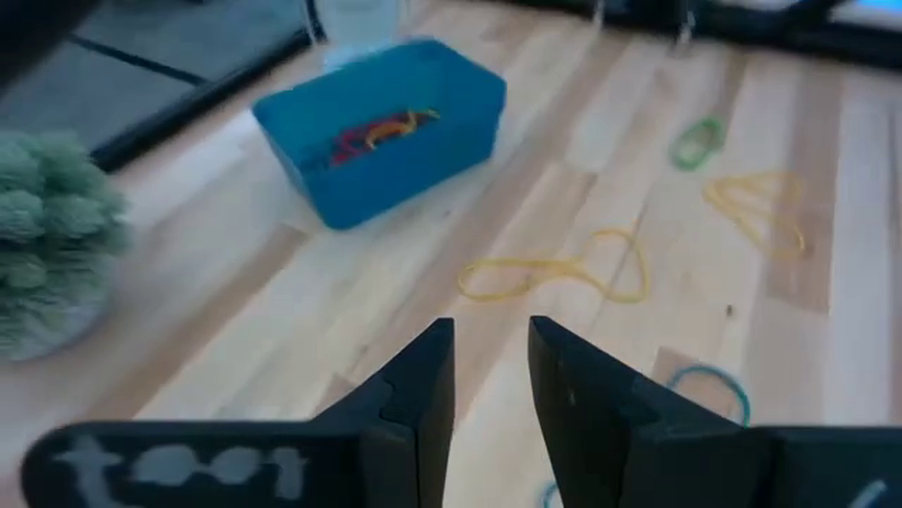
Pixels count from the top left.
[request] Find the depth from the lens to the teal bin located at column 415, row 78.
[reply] 44.1 centimetres
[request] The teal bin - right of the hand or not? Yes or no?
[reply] No
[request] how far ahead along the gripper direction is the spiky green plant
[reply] 14.0 centimetres
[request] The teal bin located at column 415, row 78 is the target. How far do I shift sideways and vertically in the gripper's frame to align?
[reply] Left by 5.0 centimetres / up by 6.9 centimetres
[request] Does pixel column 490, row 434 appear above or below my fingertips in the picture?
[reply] Below
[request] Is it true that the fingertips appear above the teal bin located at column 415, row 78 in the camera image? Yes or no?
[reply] No
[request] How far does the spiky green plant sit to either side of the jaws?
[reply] Left by 22.5 centimetres
